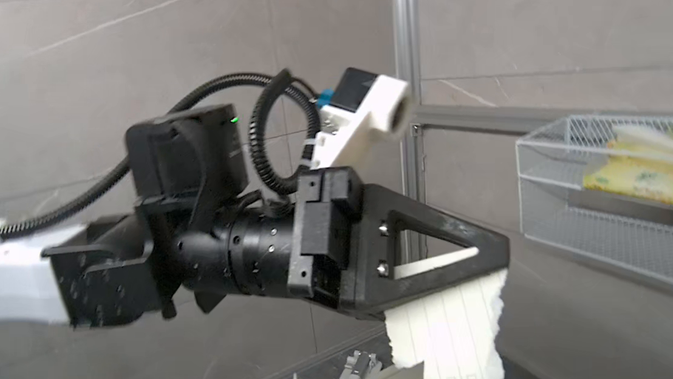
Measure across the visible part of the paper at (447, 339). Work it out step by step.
Physical span ≈ 5.1 cm
Edge pixels: (391, 346), (495, 334)
Span in the image = √((495 − 391)² + (346 − 334)²) = 105 px
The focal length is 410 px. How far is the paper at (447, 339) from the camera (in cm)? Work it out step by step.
Depth = focal length × physical span / span in the image = 410 × 5.1 / 105 = 19.9 cm
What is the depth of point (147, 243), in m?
0.260
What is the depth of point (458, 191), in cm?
83.2
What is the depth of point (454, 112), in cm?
75.6
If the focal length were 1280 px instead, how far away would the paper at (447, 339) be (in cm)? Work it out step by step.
Depth = focal length × physical span / span in the image = 1280 × 5.1 / 105 = 62.2 cm
